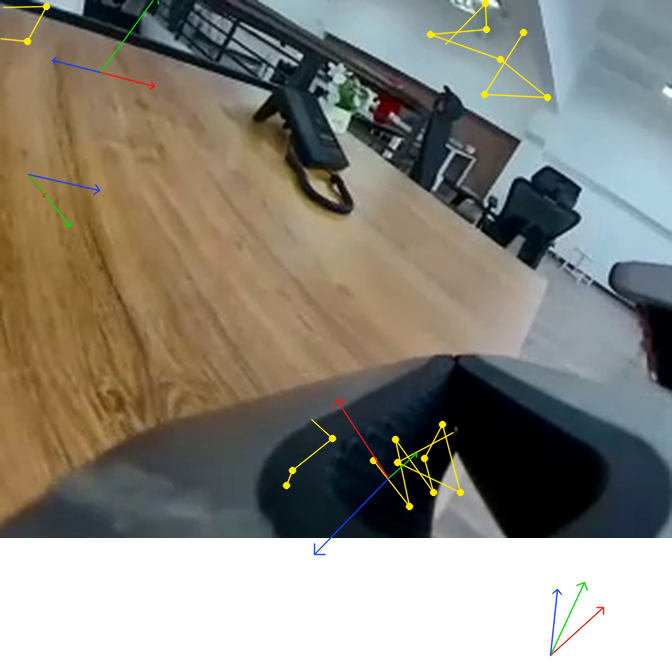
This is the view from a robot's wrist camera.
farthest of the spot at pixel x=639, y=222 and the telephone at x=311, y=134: the spot at pixel x=639, y=222
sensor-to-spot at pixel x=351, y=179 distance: 0.71 meters
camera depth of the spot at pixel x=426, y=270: 0.52 meters
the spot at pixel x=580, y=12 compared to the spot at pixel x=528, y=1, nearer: the spot at pixel x=528, y=1
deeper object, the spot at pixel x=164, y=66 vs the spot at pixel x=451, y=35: the spot at pixel x=451, y=35
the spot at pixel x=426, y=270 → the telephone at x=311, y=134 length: 0.34 meters
